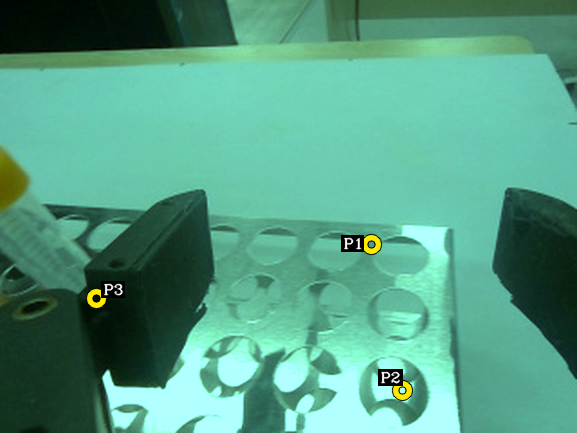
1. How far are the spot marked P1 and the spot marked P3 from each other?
Approximately 3.7 inches
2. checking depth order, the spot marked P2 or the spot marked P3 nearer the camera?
The spot marked P3
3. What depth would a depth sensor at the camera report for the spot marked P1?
Approximately 5.6 inches
